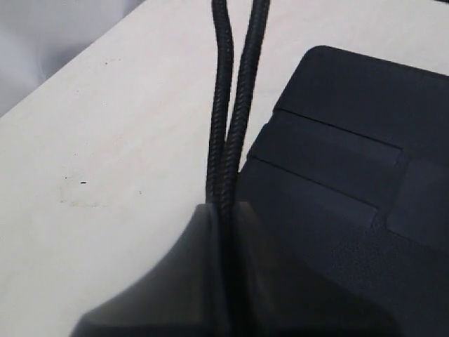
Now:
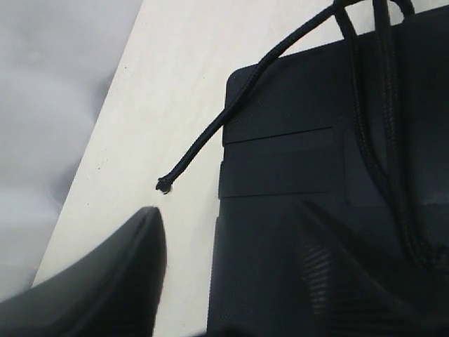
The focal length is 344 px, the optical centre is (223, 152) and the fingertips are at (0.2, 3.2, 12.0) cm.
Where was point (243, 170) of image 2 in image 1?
[286, 142]
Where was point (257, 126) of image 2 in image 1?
[321, 109]
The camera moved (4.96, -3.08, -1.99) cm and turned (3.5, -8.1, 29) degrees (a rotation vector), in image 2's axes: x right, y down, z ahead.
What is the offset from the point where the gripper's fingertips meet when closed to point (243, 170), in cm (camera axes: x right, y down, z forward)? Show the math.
Match in image 1: (286, 142)
Lens distortion: small
With the camera's turn undone = (286, 142) rotated by (-3.5, 8.1, -29) degrees = (328, 120)
Parallax in x = 328 - 243 = 85 px
Pixels from centre = 328 - 223 = 105 px
Depth = (focal length * move right - pixels from centre * move ahead) / parallax = (344 * 4.96 - 105 * (-1.99)) / 85 = (1706.24 - (-208.95)) / 85 = 1915.19 / 85 = 22.5 cm
Right of the camera = (x - centre x) * depth / focal length = (243 - 223) * 22.5 / 344 = 1.3 cm
Down from the camera = (y - centre y) * depth / focal length = (170 - 152) * 22.5 / 344 = 1.2 cm
From the fingertips = (right, down, depth) - fingertips = (1.3, 1.2, 22.5) - (0.2, 3.2, 12.0) = (1.1, -2.0, 10.5) cm
Would closing now pinch that exact spot? no
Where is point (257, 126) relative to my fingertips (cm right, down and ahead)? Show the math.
Match in image 1: (321, 109)
Lens distortion: small
With the camera's turn undone = (321, 109) rotated by (-3.5, 8.1, -29) degrees = (343, 72)
Parallax in x = 343 - 257 = 86 px
Pixels from centre = 343 - 223 = 120 px
Depth = (focal length * move right - pixels from centre * move ahead) / parallax = (344 * 4.96 - 120 * (-1.99)) / 86 = (1706.24 - (-238.8)) / 86 = 1945.04 / 86 = 22.6 cm
Right of the camera = (x - centre x) * depth / focal length = (257 - 223) * 22.6 / 344 = 2.2 cm
Down from the camera = (y - centre y) * depth / focal length = (126 - 152) * 22.6 / 344 = -1.7 cm
From the fingertips = (right, down, depth) - fingertips = (2.2, -1.7, 22.6) - (0.2, 3.2, 12.0) = (2.0, -4.9, 10.6) cm
Would closing now pinch that exact spot? no
